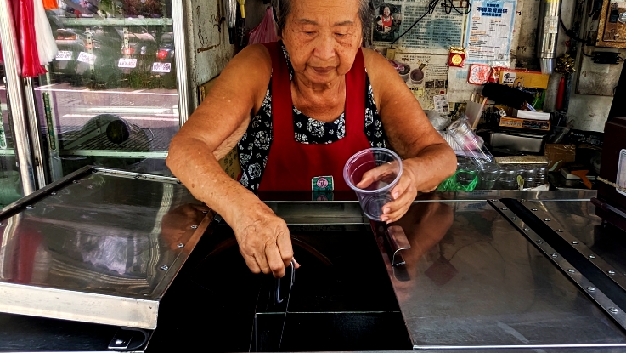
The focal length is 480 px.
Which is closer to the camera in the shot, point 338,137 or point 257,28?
point 338,137

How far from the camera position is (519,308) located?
0.92m

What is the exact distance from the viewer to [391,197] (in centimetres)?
125

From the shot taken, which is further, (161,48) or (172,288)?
(161,48)

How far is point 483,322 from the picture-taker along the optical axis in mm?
875

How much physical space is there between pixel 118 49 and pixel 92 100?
38cm

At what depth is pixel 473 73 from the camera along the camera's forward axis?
445 centimetres

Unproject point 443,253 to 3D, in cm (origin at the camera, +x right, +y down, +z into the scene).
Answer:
(32, 18, 116)

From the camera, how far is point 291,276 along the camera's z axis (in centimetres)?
116

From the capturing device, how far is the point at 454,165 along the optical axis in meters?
1.59

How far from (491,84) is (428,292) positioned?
3.80m

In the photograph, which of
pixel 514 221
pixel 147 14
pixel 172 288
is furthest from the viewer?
pixel 147 14

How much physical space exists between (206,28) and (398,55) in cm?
198

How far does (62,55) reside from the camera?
3071mm

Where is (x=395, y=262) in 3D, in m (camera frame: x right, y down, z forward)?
(0.19, 0.20, 1.10)

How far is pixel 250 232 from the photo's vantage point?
1063 mm

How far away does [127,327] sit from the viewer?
0.81m

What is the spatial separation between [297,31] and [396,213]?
661 millimetres

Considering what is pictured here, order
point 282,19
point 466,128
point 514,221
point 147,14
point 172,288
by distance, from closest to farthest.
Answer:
point 172,288, point 514,221, point 282,19, point 147,14, point 466,128

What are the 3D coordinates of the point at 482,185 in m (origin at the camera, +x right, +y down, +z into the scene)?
(1.32, 0.07, 3.72)

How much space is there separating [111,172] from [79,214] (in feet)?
1.26

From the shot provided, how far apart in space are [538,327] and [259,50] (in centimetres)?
134

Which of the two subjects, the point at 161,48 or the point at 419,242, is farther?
the point at 161,48
